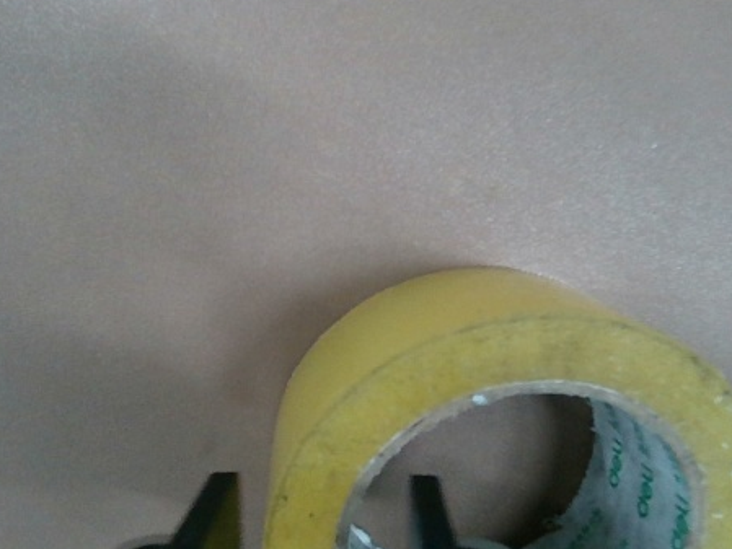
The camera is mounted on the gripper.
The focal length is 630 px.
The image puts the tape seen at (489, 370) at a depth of 11.8cm.
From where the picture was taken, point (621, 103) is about 16.4cm away.
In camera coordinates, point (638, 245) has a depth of 17.1cm.
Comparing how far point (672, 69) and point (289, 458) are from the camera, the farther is point (672, 69).
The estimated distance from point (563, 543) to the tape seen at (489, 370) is 8.4cm.
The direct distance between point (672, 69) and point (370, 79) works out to 7.8cm.
